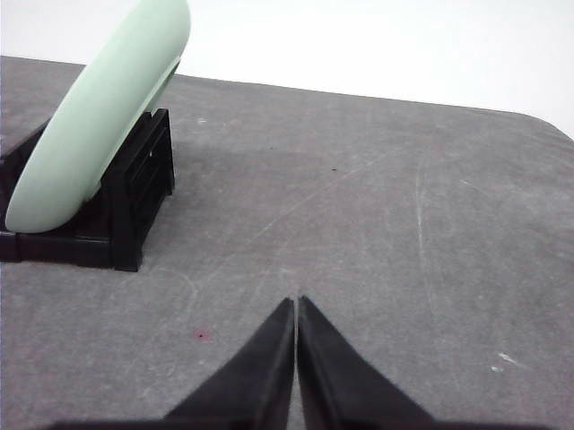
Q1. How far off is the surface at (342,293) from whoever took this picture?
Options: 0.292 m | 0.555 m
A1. 0.292 m

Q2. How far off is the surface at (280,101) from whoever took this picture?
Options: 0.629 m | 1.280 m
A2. 0.629 m

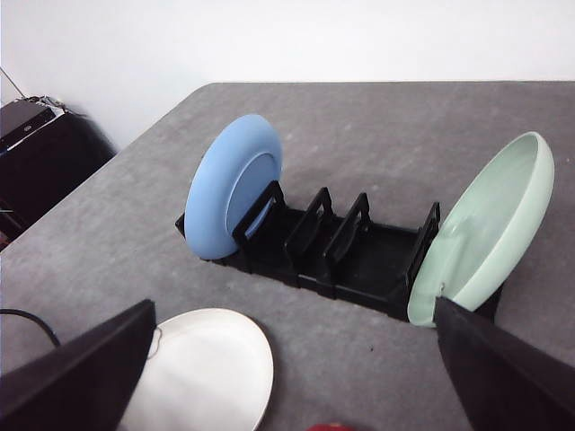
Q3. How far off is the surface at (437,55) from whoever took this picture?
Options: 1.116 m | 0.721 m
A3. 0.721 m

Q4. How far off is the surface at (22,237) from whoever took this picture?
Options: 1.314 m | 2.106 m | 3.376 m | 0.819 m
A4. 0.819 m

